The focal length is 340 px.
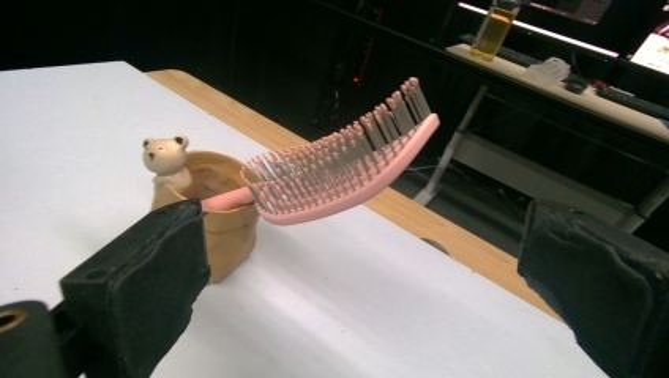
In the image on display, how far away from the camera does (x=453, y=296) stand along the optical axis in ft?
1.082

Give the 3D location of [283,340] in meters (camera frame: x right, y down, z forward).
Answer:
(-0.037, 0.111, 0.248)

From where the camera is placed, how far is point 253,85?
1.620 metres

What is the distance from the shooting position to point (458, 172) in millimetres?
2029

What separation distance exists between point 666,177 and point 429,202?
899mm

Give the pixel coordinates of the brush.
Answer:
(347,161)

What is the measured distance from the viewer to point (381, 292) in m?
0.310

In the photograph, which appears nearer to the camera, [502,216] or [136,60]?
[136,60]

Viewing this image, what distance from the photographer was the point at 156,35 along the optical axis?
49.17 inches

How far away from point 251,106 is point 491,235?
134.3 centimetres

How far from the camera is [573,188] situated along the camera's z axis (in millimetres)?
1437

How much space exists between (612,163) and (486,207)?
0.644 metres

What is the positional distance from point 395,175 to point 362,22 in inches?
40.46

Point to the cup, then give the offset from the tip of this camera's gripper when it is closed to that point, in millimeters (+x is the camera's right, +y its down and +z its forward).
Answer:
(216, 216), offset (-87, 12, 117)

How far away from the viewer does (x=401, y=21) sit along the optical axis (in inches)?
61.25

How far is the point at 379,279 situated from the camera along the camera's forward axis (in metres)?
0.322

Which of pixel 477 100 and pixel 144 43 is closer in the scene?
pixel 144 43

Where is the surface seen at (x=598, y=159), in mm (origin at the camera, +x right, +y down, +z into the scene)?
(1065, -117, 1368)

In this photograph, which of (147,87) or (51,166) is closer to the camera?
(51,166)
